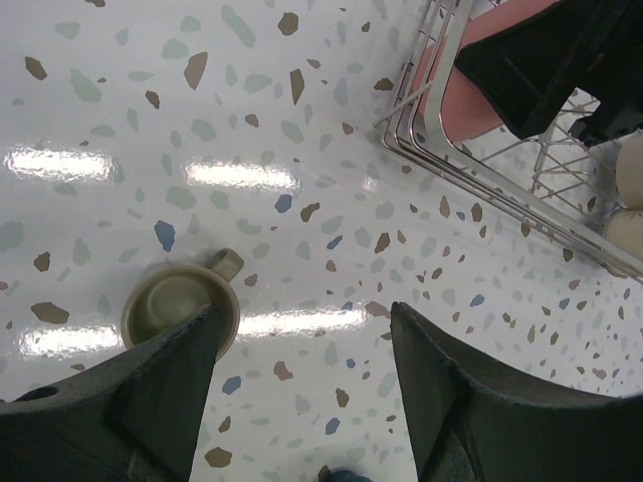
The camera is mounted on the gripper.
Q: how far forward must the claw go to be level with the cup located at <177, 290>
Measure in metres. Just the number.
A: 0.076
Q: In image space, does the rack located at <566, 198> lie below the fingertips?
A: No
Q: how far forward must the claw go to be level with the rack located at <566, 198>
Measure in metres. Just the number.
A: 0.246
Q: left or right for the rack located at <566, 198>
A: right
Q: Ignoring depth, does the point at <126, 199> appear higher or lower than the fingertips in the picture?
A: Higher
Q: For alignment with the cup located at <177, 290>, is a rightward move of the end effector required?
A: No
